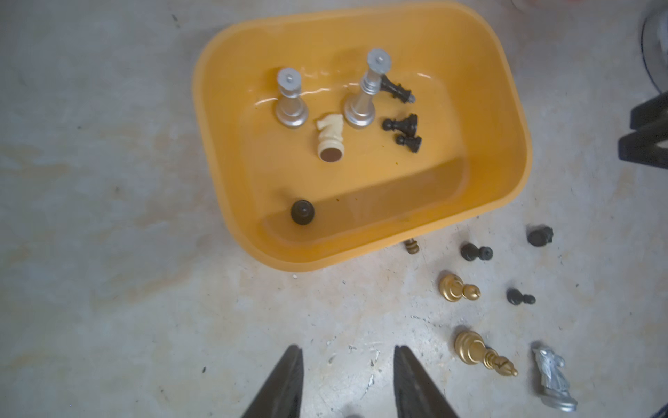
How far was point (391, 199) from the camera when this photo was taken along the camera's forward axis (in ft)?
0.756

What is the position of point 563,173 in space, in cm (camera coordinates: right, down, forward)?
(26.6, -5.1, 27.9)

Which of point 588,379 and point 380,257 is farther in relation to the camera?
point 588,379

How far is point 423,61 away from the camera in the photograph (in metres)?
0.232

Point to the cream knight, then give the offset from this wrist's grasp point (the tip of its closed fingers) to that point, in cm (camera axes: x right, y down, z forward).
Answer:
[329, 138], offset (-1.0, -11.7, 11.3)

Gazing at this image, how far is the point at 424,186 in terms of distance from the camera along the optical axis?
0.782ft

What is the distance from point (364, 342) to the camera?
21.5 centimetres

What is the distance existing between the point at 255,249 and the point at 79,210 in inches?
6.30

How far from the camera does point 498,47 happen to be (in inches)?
7.68

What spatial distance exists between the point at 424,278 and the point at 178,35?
0.313 m

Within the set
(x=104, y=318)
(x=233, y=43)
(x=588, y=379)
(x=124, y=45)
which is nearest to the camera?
(x=233, y=43)

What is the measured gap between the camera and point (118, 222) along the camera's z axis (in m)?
0.188

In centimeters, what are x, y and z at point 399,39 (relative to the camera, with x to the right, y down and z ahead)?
(5.1, -14.5, 20.3)

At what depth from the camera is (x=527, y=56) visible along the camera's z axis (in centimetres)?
28.6

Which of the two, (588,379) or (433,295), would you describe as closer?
(433,295)

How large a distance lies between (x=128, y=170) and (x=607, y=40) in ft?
1.914

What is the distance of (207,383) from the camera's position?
18.8cm

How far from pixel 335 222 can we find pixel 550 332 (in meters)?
0.262
